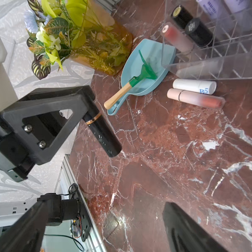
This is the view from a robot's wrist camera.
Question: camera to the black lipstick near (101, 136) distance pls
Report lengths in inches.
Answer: 5.9 inches.

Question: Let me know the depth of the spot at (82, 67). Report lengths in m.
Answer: 0.672 meters.

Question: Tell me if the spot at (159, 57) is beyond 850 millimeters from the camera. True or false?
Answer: False.

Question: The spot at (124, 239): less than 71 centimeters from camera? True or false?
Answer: True.

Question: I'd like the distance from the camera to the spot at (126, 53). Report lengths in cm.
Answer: 44.4 centimeters.

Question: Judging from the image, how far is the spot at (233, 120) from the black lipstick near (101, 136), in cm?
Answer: 19.3 centimeters.

